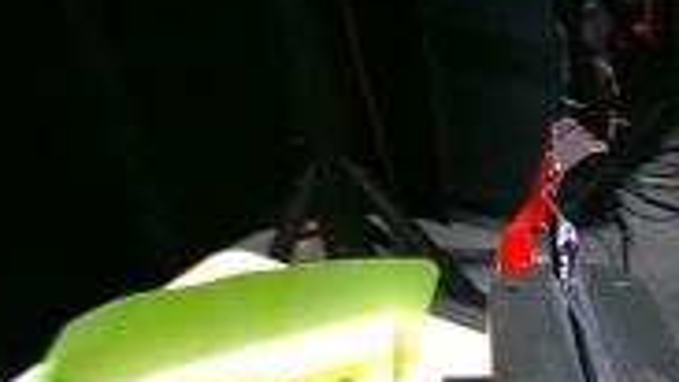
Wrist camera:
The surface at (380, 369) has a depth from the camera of 0.30 meters.
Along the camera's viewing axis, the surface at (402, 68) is 1.60 meters out.
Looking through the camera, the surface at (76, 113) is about 1.38 meters away.
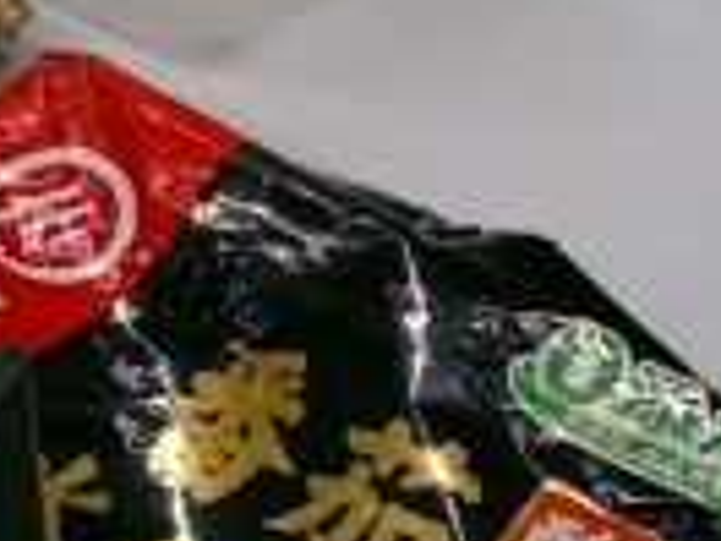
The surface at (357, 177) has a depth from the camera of 0.25 meters.
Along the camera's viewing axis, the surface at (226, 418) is 0.16 meters out.
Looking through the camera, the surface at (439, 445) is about 0.16 meters away.
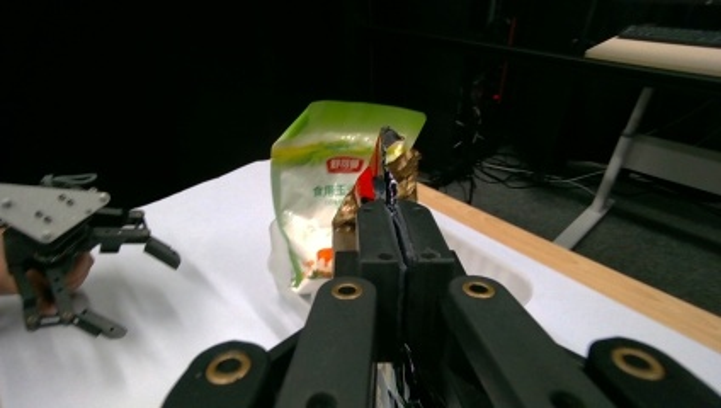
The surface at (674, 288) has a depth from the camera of 1.29 meters.
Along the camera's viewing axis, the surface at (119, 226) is 0.37 meters out.
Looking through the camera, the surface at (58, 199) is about 0.31 meters away.
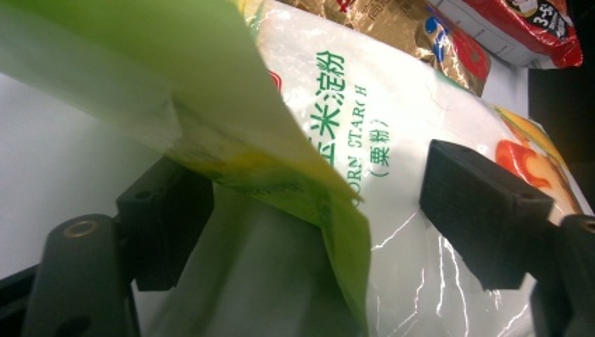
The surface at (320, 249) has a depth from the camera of 0.12 meters.
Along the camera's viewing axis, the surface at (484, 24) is 0.22 meters out.
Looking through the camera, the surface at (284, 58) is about 0.10 meters away.
